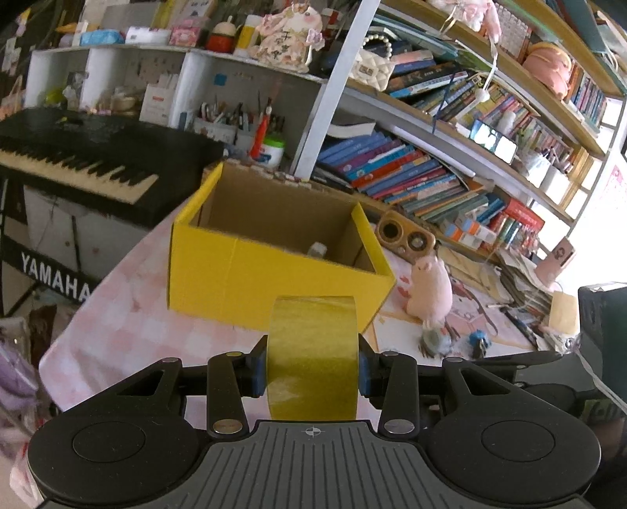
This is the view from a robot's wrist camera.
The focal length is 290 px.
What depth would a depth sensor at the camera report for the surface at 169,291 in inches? 11.5 in
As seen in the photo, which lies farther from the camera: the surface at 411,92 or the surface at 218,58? the surface at 218,58
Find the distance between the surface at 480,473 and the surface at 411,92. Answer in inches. 31.6 in
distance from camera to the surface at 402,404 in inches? 2.7 in
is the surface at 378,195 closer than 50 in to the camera yep
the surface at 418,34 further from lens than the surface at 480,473 yep
